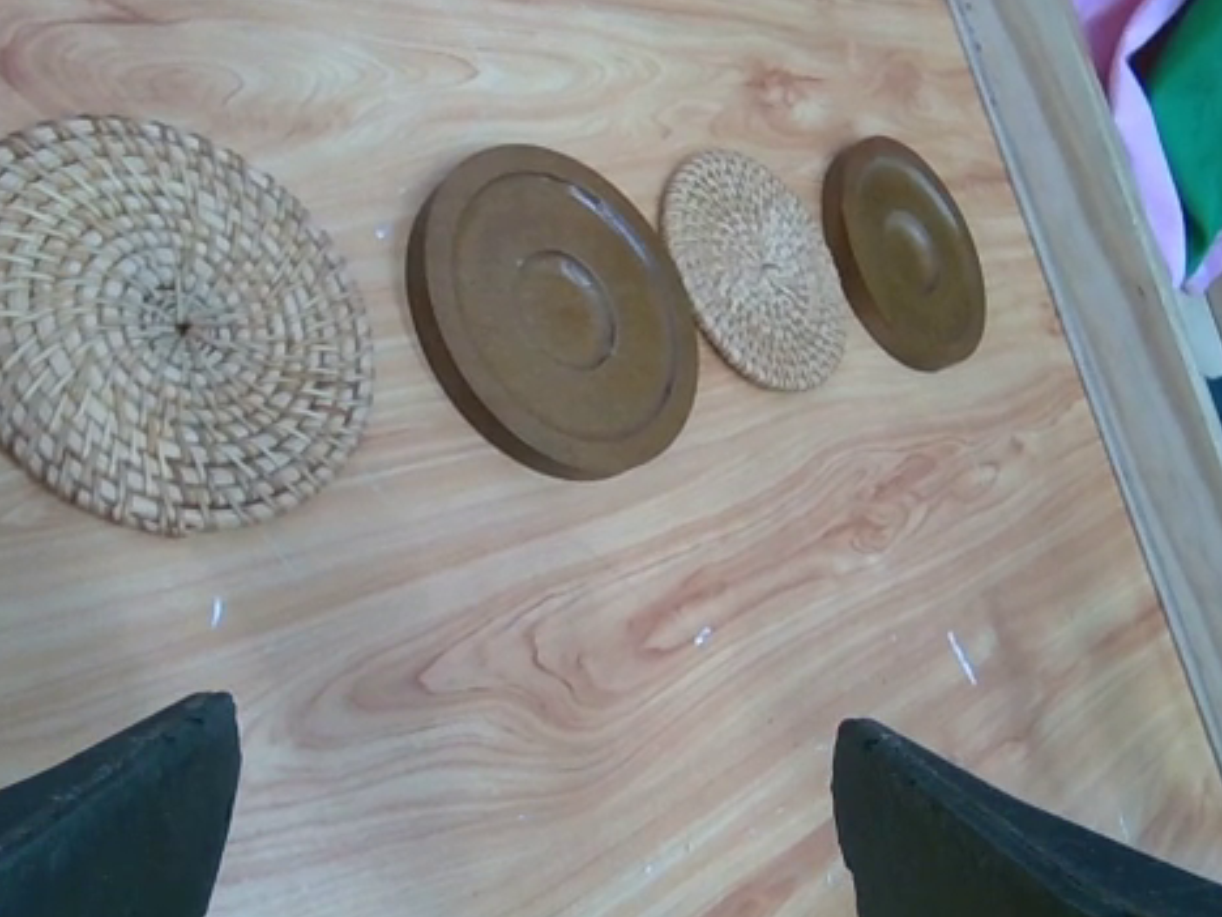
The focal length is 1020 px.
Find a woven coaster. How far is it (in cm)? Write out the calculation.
Location: (150, 322)
Endpoints: (8, 139), (290, 506)
Span in the image = √((290 - 8)² + (506 - 139)²) = 463 px
Actual span ≈ 10.6 cm
Depth = focal length × actual span / span in the image = 1020 × 10.6 / 463 = 23.4 cm
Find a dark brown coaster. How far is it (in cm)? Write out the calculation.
Location: (899, 239)
Endpoints: (857, 146), (951, 364)
Span in the image = √((951 - 857)² + (364 - 146)²) = 237 px
Actual span ≈ 10.7 cm
Depth = focal length × actual span / span in the image = 1020 × 10.7 / 237 = 46.1 cm
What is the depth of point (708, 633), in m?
0.346
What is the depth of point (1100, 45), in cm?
53.1
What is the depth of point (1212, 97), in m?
0.539
